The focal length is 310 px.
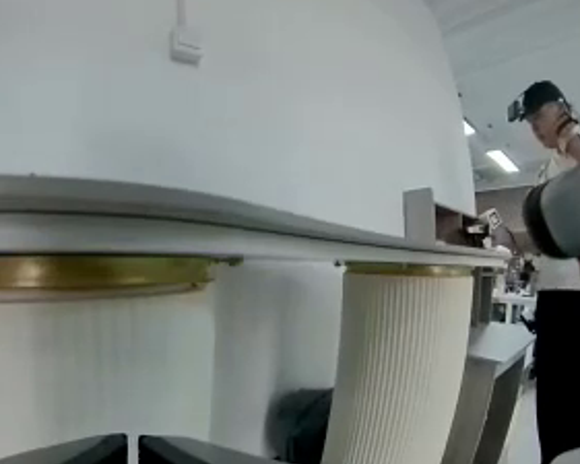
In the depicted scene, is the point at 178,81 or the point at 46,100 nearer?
the point at 46,100

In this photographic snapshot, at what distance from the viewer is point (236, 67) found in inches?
37.11

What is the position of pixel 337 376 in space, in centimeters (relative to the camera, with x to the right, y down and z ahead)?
(13.1, 33.6, 74.5)

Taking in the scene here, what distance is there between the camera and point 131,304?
17.6 cm

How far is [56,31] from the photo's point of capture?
0.59 meters

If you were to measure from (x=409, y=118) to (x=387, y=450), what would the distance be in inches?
56.89

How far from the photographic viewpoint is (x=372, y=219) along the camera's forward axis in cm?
128.4

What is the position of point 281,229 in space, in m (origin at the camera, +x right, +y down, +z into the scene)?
(-0.005, -0.001, 0.214)

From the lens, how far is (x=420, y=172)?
5.244ft

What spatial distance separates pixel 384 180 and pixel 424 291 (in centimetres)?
81.6

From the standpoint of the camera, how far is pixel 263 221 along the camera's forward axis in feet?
0.62

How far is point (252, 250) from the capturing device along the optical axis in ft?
0.67

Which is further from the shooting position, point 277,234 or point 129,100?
point 129,100

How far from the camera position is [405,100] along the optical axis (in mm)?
1617

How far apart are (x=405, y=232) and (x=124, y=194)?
1.44m

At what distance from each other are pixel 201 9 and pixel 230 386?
115.4 centimetres

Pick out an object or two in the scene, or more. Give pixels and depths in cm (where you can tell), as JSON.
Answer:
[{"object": "plain white wall", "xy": [1, 25], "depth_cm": 49.6}, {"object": "pale ribbed pedestal", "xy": [40, 372]}, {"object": "brass-coloured band", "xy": [40, 275]}]

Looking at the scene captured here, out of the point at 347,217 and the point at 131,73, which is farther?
the point at 347,217
